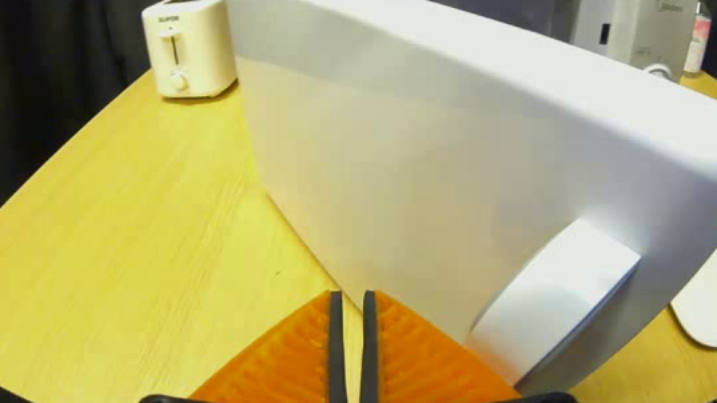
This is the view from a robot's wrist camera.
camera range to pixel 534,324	0.103 m
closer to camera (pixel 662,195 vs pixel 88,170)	pixel 662,195
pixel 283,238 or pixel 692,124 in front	pixel 692,124
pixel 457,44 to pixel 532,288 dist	0.084 m
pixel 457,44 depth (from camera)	0.119 m
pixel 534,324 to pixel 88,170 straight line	0.507 m
